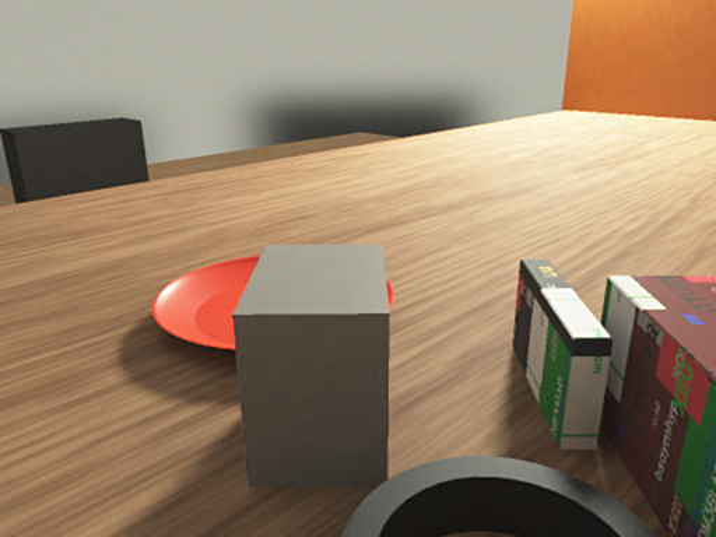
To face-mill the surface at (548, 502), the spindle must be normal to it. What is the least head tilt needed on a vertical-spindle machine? 90°
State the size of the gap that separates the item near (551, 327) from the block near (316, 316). 74 mm
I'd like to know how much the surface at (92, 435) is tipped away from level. 0°
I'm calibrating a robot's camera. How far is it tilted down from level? 21°
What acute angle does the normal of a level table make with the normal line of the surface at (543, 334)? 90°
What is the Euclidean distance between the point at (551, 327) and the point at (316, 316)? 115 mm
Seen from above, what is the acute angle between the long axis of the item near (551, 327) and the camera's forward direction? 2°
